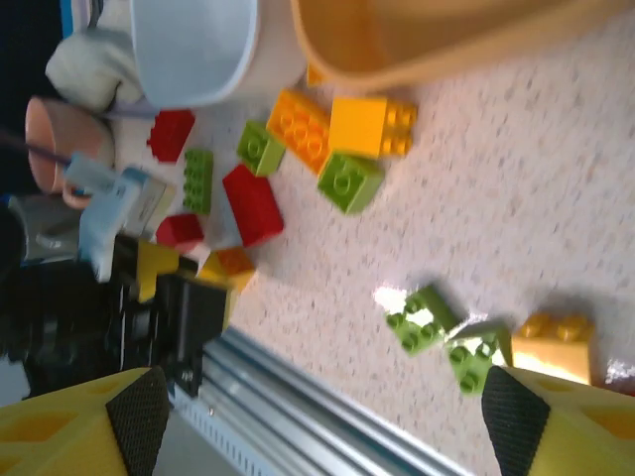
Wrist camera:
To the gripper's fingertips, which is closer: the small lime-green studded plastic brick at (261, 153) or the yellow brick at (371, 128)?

the yellow brick

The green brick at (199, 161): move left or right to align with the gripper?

right

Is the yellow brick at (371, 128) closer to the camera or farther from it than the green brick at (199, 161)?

closer

